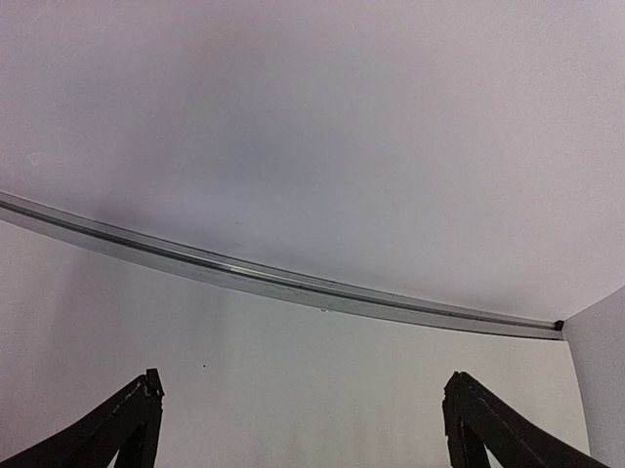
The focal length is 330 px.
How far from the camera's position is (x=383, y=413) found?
312 mm

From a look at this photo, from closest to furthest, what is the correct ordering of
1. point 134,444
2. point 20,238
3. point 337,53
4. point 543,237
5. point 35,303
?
1. point 134,444
2. point 337,53
3. point 35,303
4. point 20,238
5. point 543,237

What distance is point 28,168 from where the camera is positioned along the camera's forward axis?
25.4cm

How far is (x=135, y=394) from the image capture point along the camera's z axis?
3.05 inches

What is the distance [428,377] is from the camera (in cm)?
36.3

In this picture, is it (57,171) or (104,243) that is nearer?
(57,171)

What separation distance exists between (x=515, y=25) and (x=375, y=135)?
0.434 feet

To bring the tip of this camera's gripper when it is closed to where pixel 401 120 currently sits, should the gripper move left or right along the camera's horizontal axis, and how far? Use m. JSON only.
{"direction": "right", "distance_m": 0.073}

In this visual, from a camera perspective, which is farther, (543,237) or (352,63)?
(543,237)

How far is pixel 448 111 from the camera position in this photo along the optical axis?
0.218 meters

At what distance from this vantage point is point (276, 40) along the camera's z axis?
182 mm

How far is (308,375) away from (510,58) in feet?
1.065

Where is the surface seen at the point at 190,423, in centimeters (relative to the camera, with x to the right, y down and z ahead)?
(-9.5, 16.6, 23.8)

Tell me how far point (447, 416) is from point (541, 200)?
0.298 m

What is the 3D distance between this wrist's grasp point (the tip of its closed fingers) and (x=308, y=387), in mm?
233

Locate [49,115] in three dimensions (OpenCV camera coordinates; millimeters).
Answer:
(-212, -95, 211)

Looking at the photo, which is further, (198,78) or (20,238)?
(20,238)

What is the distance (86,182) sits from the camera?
0.898 ft

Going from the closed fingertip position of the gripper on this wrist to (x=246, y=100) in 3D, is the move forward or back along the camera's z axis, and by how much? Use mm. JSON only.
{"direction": "forward", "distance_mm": 124}

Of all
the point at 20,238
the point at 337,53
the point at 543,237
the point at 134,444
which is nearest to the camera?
the point at 134,444

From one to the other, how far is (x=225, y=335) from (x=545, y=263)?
43.4 cm

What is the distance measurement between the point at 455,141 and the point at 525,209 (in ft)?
0.454

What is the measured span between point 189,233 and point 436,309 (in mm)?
357

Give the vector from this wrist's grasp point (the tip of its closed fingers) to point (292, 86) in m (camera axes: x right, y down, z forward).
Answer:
(-0.007, -0.148, 0.115)

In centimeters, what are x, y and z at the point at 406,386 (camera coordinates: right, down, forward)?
(12.1, 18.4, 34.4)

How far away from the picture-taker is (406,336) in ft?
1.267

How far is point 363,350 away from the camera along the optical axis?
35.1 cm
